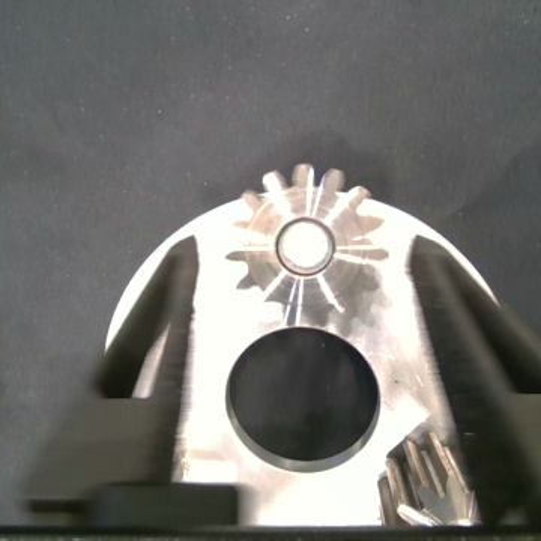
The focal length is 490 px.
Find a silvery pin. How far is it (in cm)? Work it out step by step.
Pixel: (301, 244)
Edge pixels: (275, 246), (334, 246)
Size in pixels = 334 − 275 = 59 px
Physical size ≈ 1.4 cm
Depth = focal length × physical size ÷ size in pixels = 490 × 1.4 ÷ 59 = 11.6 cm
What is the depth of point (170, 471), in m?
0.07
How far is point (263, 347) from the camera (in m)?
0.16
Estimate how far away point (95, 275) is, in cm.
17.0
